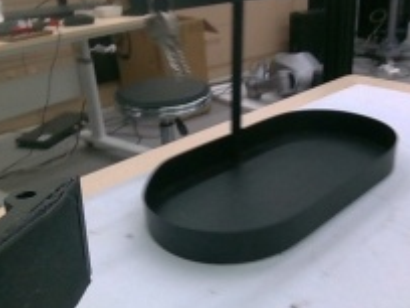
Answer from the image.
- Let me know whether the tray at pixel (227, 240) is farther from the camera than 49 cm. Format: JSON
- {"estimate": false}
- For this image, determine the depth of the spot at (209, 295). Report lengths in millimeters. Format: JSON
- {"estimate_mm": 295}
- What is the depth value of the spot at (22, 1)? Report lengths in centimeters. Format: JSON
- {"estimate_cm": 216}
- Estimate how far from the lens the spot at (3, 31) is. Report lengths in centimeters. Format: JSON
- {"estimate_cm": 145}
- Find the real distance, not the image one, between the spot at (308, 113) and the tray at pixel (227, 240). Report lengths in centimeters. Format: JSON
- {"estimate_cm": 27}
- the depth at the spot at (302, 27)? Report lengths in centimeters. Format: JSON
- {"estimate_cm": 314}
